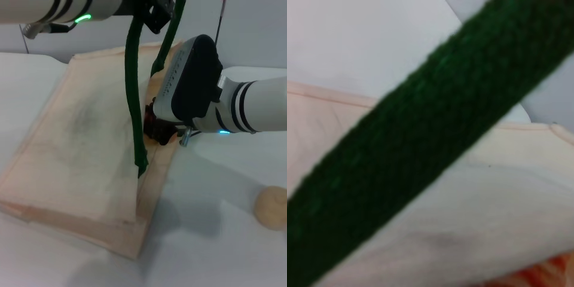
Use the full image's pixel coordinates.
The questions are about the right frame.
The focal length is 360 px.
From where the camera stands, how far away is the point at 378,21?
48.5cm

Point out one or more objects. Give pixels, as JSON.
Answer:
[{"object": "bread", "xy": [538, 276]}]

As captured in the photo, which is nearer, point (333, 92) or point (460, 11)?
point (333, 92)

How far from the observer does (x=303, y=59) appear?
0.37 m

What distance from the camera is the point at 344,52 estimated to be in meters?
0.40

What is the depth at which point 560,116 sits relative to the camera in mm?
468

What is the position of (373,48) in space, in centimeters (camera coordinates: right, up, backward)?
(-6.8, 11.3, -43.3)

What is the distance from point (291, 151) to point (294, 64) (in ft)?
0.39

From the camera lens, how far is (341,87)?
0.36 m

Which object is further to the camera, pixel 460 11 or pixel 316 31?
pixel 460 11

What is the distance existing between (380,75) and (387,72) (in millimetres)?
12

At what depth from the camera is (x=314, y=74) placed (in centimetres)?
35.7

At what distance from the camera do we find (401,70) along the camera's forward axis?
42.5 centimetres

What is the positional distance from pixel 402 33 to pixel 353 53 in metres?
0.10

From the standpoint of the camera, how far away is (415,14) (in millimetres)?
548

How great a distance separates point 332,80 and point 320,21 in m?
0.11

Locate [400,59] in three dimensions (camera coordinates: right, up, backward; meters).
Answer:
(-0.036, 0.102, -0.440)

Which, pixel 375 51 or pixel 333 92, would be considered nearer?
pixel 333 92
